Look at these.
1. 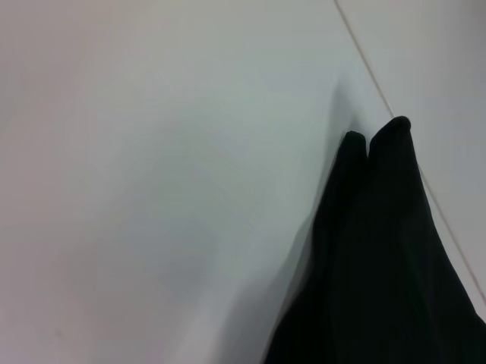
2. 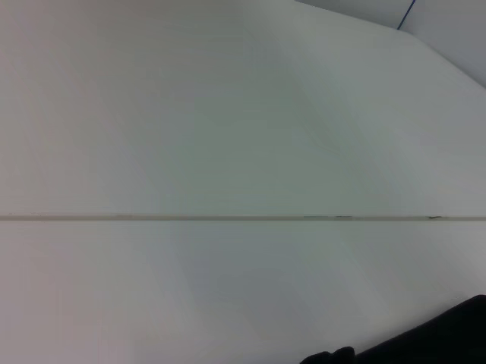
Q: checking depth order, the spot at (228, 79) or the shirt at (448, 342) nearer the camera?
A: The shirt at (448, 342)
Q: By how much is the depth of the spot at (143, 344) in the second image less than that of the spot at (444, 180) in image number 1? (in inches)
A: 7.2 inches
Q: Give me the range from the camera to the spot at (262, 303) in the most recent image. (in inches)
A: 10.6 inches
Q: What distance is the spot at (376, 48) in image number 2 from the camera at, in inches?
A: 31.1 inches
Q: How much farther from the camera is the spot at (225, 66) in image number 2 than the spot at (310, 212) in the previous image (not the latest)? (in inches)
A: 10.8 inches
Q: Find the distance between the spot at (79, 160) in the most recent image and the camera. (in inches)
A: 12.0 inches
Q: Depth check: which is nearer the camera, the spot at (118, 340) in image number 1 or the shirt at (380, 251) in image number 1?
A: The spot at (118, 340) in image number 1
